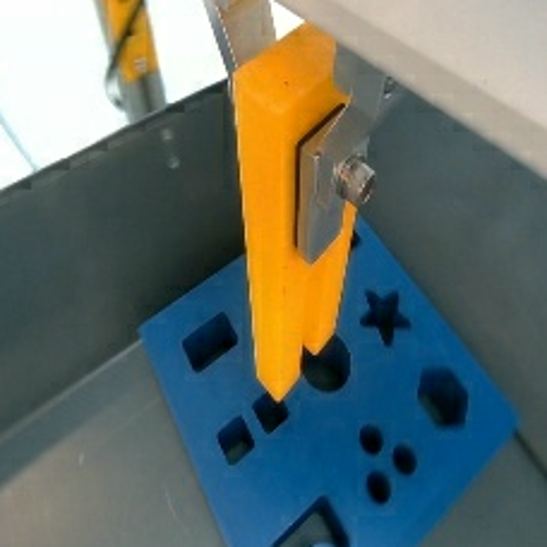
Pixel <363, 241> sits 37 cm from the camera.
Of pixel <226, 257> and pixel <368, 389>, the camera is closer to pixel <368, 389>.
Pixel <385, 377> is at a depth of 31 cm.
Seen from the camera, pixel <111, 344> lies at a depth of 36 cm.
The distance from the camera to pixel <317, 497> is 27 cm.
The Euclidean distance from pixel <368, 389> to pixel <363, 241> measures 12 cm.
As far as I can tell, pixel <497, 521> is 31 cm from the camera.
A string stretched from pixel <226, 257> to pixel <111, 344> would measure 13 cm.
